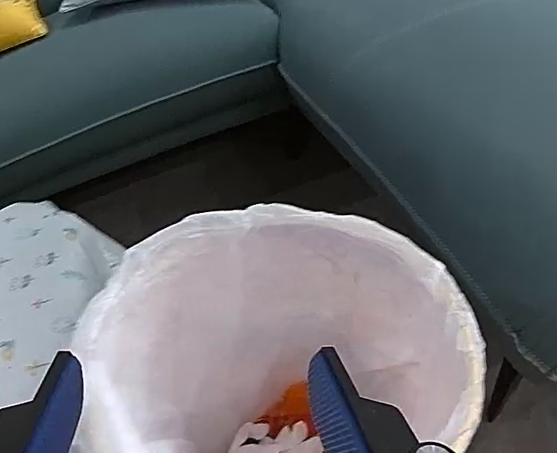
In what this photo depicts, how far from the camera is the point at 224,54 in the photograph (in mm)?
867

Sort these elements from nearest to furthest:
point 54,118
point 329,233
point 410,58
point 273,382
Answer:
point 329,233, point 273,382, point 410,58, point 54,118

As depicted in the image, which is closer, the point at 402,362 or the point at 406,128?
the point at 402,362

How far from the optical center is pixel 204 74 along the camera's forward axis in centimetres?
86.6

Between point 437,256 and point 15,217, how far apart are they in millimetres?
468

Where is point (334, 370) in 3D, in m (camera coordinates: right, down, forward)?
(0.013, 0.032, 0.110)

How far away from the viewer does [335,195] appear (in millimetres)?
1081

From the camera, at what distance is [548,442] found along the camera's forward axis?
25.40 inches

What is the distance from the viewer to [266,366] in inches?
18.32

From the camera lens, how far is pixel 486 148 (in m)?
0.519

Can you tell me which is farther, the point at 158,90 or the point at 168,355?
the point at 158,90

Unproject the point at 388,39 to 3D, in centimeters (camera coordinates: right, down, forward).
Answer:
(17.2, -27.8, 70.0)

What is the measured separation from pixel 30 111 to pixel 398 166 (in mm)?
622

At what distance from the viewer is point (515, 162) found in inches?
19.44

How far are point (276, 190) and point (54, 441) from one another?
3.373 ft

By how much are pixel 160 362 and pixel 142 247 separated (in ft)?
0.320

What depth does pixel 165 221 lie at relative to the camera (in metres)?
1.065

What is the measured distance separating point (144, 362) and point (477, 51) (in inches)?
23.36

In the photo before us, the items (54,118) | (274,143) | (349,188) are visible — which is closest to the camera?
(54,118)

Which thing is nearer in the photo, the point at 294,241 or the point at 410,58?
the point at 294,241

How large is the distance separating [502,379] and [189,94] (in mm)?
708

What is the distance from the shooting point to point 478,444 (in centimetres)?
66.2

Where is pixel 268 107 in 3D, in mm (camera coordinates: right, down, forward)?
(-17, -247, 1019)
